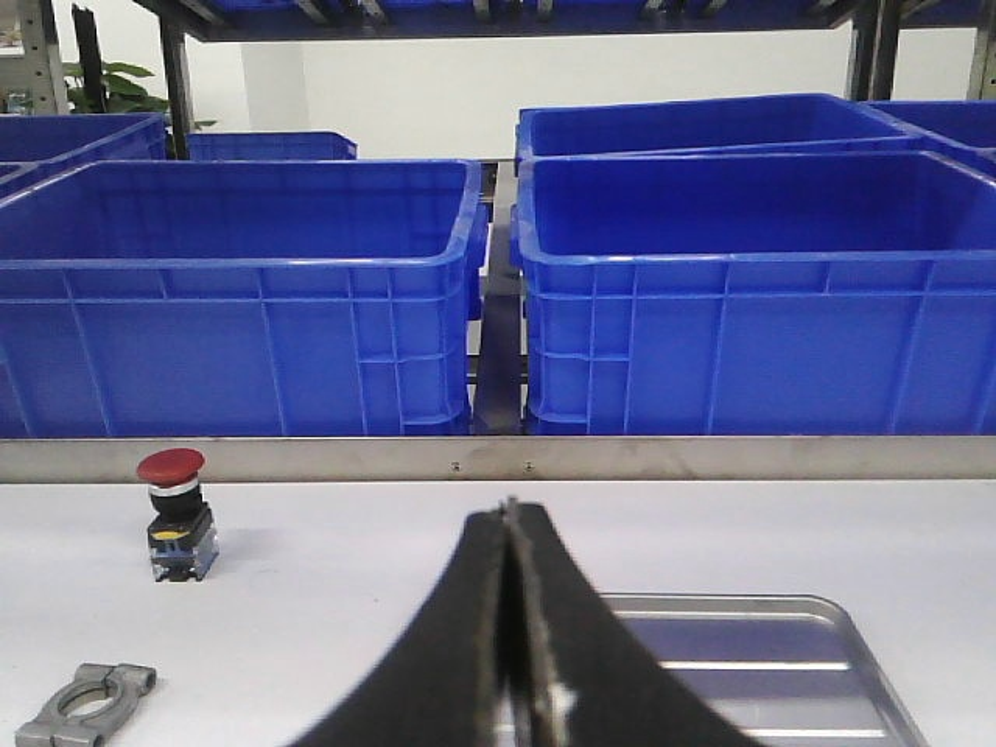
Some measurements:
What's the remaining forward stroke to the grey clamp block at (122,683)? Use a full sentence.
The forward distance from the fingertips along the gripper's axis to the grey clamp block at (122,683) is 200 mm.
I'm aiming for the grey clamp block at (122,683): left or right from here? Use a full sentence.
To reach the grey clamp block at (122,683), the hand has to go left.
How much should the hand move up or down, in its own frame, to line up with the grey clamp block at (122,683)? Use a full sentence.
In the gripper's own frame, the vertical correction needed to align with the grey clamp block at (122,683) is 214 mm down.
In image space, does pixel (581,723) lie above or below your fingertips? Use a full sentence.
In the picture, pixel (581,723) is below the fingertips.
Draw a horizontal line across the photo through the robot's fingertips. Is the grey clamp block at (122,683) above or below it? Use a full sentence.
The grey clamp block at (122,683) appears below the robot's fingertips in the photo.
